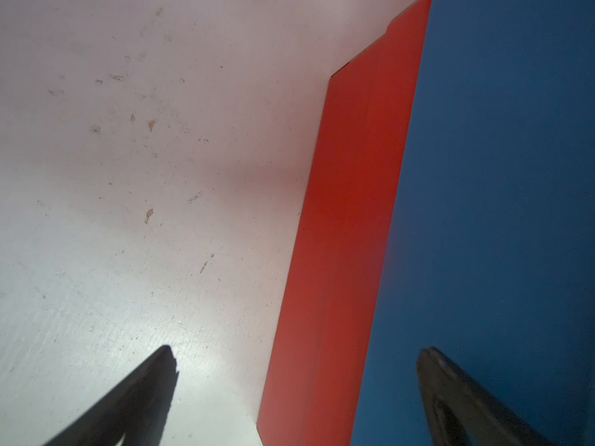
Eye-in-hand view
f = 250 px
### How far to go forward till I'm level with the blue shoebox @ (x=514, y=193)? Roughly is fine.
around 1 in

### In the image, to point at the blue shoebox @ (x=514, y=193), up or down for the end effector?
up

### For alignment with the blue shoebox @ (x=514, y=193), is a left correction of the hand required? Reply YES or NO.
NO

